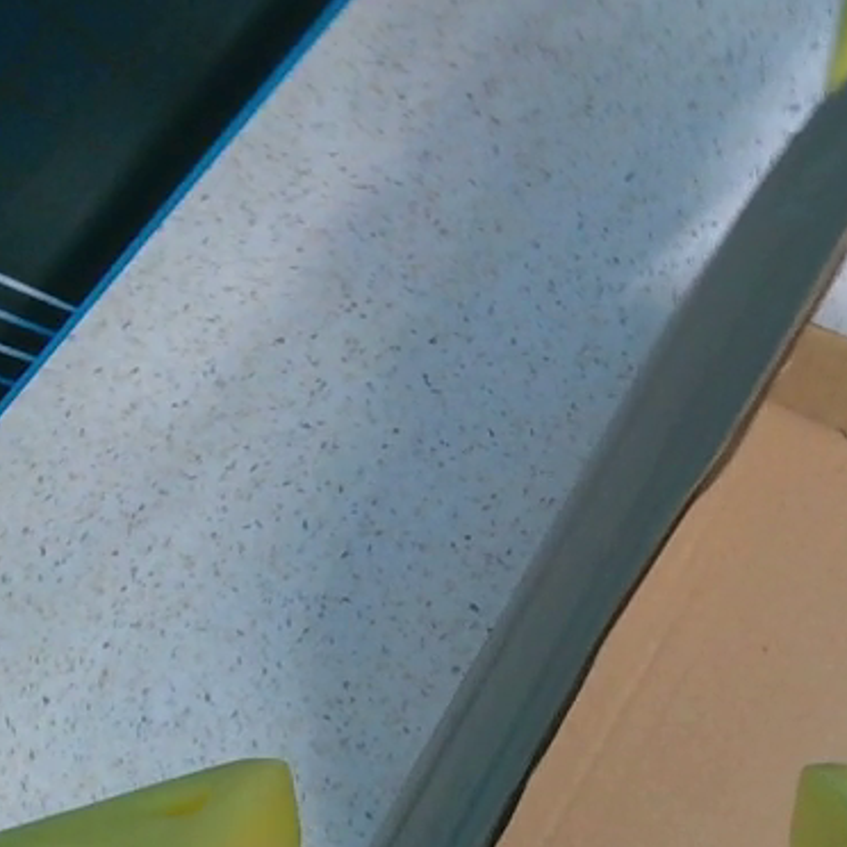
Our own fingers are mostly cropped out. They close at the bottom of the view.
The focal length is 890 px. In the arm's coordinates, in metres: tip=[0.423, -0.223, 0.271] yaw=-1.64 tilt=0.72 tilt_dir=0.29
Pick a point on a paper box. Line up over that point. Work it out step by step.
Paper box: at (804, 691)
Going straight down, the gripper lands at: (748, 701)
Gap right in the image ≈ 0.020 m
Gap up in the image ≈ 0.003 m
Image right, in the arm's axes = (cos(yaw), sin(yaw)) = (cos(-1.64), sin(-1.64)) = (-0.069, -0.998)
Image up, in the arm's axes = (-sin(yaw), cos(yaw)) = (0.998, -0.069)
Move = gap right * image right + gap up * image up = 0.020 * (-0.069, -0.998) + 0.003 * (0.998, -0.069) = (0.002, -0.020) m
Target = tip + move = (0.423, -0.223) + (0.002, -0.020) = (0.425, -0.243) m
Length of the move = sqrt(0.002^2 + (-0.020)^2) = 0.02010 m
Lined up to begin with (within 0.02 m)? 0.02010 >= 0.02, so no
